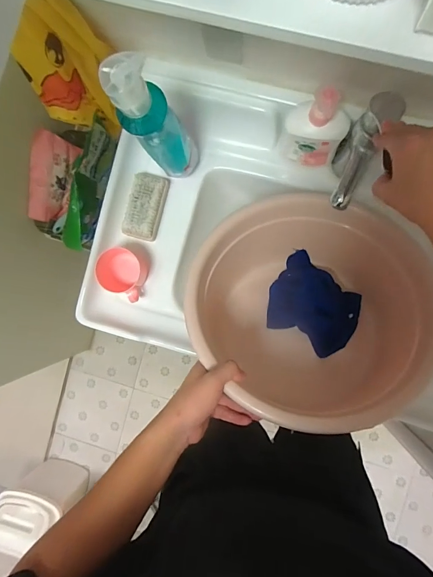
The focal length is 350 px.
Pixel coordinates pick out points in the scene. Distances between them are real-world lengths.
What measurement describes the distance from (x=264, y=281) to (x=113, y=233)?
0.295 meters

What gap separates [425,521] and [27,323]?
156.6 cm

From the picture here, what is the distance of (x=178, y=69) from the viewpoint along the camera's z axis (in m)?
0.574

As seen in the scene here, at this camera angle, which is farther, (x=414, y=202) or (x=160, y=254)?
(x=160, y=254)

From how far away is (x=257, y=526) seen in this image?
1.706ft

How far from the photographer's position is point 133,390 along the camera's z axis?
150.6 centimetres

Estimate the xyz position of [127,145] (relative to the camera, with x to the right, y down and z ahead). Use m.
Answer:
(-0.161, -0.261, 0.637)

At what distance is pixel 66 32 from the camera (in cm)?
51.9

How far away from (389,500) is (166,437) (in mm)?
1371

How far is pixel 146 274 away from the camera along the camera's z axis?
2.196ft

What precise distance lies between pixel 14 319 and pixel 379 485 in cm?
143.9

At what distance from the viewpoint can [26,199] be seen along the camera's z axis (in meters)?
0.884

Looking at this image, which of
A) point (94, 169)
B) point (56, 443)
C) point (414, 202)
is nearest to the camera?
point (414, 202)

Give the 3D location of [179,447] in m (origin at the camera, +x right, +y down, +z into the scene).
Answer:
(-0.043, 0.187, 0.411)

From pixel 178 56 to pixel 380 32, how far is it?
362 mm

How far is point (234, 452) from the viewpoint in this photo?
1.877 feet

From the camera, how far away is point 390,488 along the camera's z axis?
4.492 ft

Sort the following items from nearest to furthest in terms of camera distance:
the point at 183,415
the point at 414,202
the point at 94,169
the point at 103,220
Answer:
the point at 414,202 → the point at 183,415 → the point at 103,220 → the point at 94,169

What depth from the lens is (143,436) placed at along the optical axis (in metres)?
0.405

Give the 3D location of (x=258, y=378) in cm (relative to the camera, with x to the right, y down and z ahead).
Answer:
(7.2, 15.7, 61.0)

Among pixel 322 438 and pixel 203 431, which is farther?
pixel 322 438

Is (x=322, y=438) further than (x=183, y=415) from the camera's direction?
Yes

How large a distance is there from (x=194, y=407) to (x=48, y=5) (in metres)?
0.570
